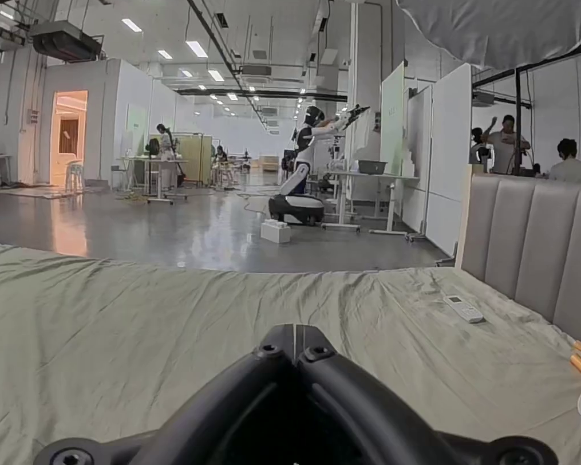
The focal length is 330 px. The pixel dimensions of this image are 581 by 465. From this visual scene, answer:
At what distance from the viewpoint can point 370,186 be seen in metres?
5.42

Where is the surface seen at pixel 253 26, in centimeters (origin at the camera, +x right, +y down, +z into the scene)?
(-95.1, -511.2, 697.6)

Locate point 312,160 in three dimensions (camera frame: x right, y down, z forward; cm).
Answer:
(28.8, -92.2, 410.6)

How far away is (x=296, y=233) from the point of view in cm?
379.1

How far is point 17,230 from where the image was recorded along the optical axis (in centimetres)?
297.6

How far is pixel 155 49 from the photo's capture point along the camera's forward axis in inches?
271.78

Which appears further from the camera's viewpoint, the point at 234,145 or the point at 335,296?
the point at 234,145

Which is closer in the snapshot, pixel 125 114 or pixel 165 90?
pixel 125 114

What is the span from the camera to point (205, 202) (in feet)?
18.64

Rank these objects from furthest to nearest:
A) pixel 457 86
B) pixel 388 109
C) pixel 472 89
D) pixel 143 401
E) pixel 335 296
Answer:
pixel 388 109, pixel 457 86, pixel 472 89, pixel 335 296, pixel 143 401

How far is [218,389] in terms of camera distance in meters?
0.08

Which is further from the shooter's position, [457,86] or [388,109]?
[388,109]

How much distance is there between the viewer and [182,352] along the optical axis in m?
0.58

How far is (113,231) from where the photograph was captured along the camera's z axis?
11.210 feet

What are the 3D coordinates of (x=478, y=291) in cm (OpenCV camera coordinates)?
(55.6, 19.1, 86.4)

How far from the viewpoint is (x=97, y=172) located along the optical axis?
20.766ft

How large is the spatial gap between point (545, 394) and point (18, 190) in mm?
7849

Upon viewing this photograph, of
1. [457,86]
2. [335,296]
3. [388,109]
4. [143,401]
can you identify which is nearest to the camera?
[143,401]

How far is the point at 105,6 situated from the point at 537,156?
10746 mm

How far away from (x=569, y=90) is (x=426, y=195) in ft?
17.85

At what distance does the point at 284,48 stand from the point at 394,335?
8192mm

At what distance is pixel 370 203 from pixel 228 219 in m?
2.59

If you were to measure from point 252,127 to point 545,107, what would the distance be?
23.172 feet
